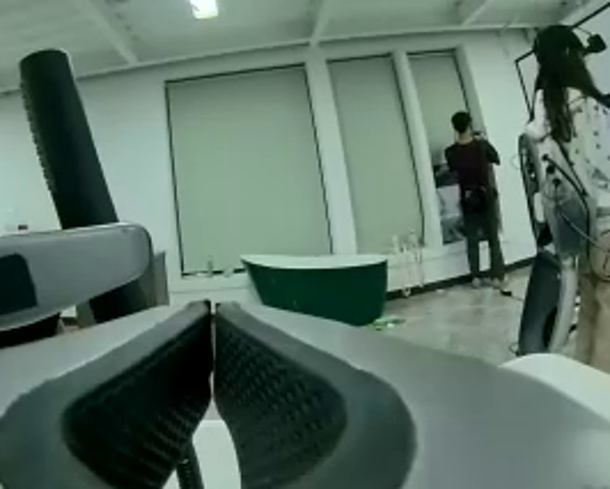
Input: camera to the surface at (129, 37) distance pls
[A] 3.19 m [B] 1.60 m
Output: [A]
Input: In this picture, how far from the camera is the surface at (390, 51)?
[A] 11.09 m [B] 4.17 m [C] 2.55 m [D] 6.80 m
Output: [B]
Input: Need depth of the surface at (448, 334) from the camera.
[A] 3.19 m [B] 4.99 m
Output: [A]
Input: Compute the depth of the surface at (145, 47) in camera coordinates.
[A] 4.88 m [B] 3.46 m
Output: [B]
